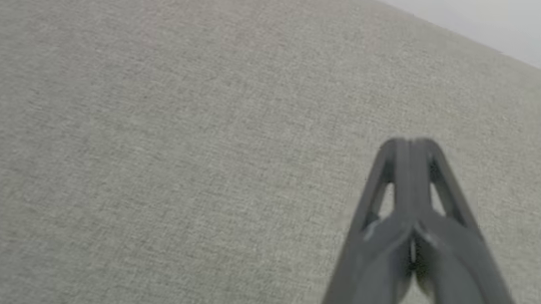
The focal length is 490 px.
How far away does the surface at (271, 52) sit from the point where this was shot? About 352 millimetres.
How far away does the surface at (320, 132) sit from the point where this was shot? About 298 millimetres.
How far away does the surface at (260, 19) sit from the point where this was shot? About 382 millimetres.
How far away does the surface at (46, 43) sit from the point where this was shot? About 315 millimetres.
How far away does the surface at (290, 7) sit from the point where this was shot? About 414 millimetres.
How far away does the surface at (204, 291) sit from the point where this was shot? About 224 millimetres.
